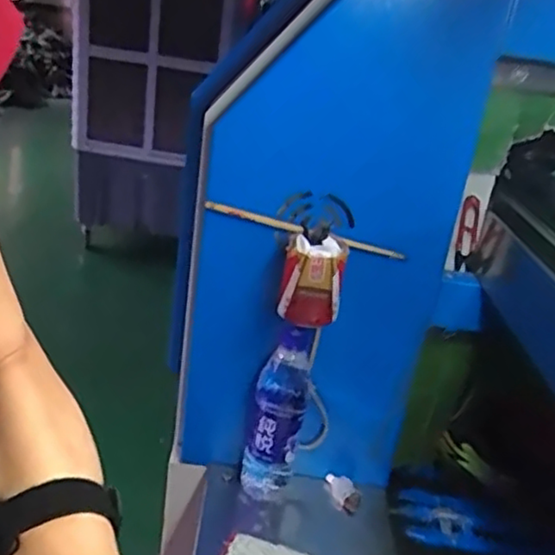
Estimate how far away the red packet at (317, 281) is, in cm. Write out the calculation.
Endpoints: (329, 235), (313, 328)
True size ≈ 10.2 cm
Size in pixels = √((329 - 313)² + (328 - 235)²) = 94 px
Focal length ≈ 660 px
Depth = focal length · true size / size in pixels = 660 · 10.2 / 94 = 71.6 cm
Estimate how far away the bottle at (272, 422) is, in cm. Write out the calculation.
Endpoints: (293, 326), (262, 498)
True size ≈ 21.4 cm
Size in pixels = √((293 - 262)² + (498 - 326)²) = 175 px
Depth = focal length · true size / size in pixels = 660 · 21.4 / 175 = 80.7 cm
